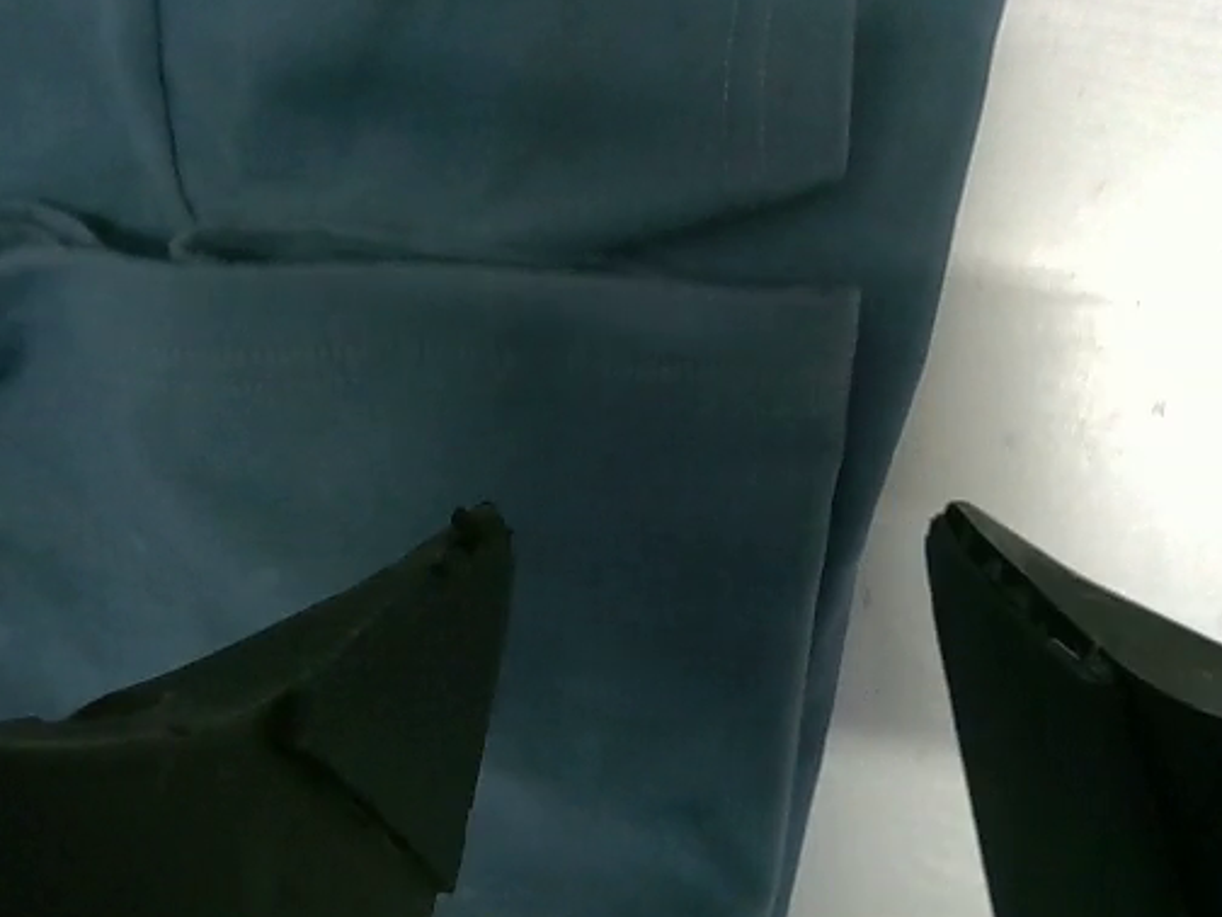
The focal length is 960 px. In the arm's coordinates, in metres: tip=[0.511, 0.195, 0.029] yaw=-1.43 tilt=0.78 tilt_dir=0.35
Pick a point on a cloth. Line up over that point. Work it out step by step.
Cloth: pixel (430, 149)
Spot straight below the gripper: (740, 498)
Offset right in the image ≈ -0.060 m
Offset up in the image ≈ 0.064 m
Image right, in the arm's axes = (cos(yaw), sin(yaw)) = (cos(-1.43), sin(-1.43)) = (0.140, -0.990)
Image up, in the arm's axes = (-sin(yaw), cos(yaw)) = (0.990, 0.140)
Move = offset right × image right + offset up × image up = -0.060 × (0.140, -0.990) + 0.064 × (0.990, 0.140) = (0.055, 0.068) m
Target = tip + move = (0.511, 0.195) + (0.055, 0.068) = (0.566, 0.263) m
Length of the move = √(0.055² + 0.068²) = 0.087 m
Lined up before the move (within 0.02 m)? 0.087 ≥ 0.02, so no
